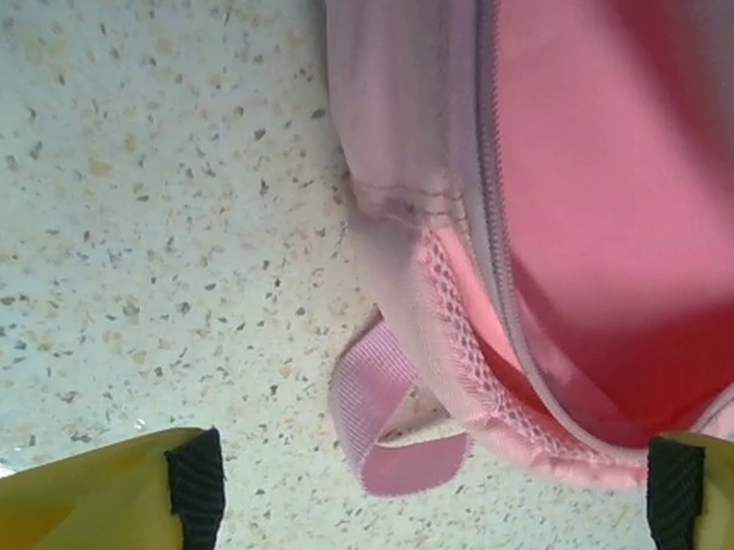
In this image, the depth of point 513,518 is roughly 29 centimeters.
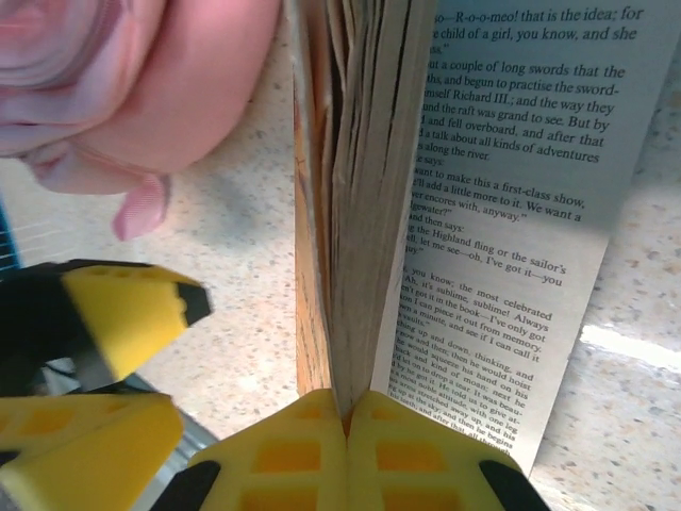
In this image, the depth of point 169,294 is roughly 19 centimeters.
